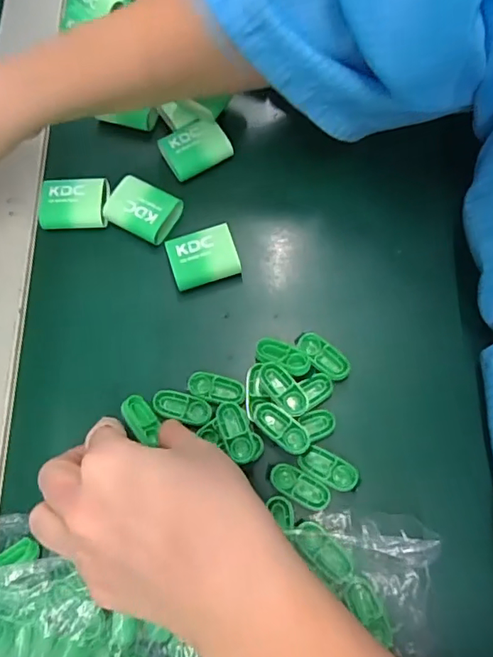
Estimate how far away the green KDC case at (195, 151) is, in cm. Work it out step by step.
Edges: (167, 163), (225, 133)
Physical size ≈ 4.6 cm
Size in pixels = √((225 − 167)² + (163 − 133)²) = 65 px
Focal length ≈ 500 px
Depth = focal length × physical size ÷ size in pixels = 500 × 4.6 ÷ 65 = 35.4 cm
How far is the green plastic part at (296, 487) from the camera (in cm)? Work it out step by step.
Edges: (270, 469), (329, 503)
Physical size ≈ 3.7 cm
Size in pixels = √((329 − 270)² + (503 − 469)²) = 68 px
Depth = focal length × physical size ÷ size in pixels = 500 × 3.7 ÷ 68 = 27.2 cm
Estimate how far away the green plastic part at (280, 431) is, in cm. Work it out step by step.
Edges: (253, 406), (308, 449)
Physical size ≈ 3.9 cm
Size in pixels = √((308 − 253)² + (449 − 406)²) = 70 px
Depth = focal length × physical size ÷ size in pixels = 500 × 3.9 ÷ 70 = 27.9 cm
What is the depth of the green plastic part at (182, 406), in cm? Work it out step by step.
Edges: (152, 398), (212, 416)
Physical size ≈ 3.6 cm
Size in pixels = √((212 − 152)² + (416 − 398)²) = 63 px
Depth = focal length × physical size ÷ size in pixels = 500 × 3.6 ÷ 63 = 28.6 cm
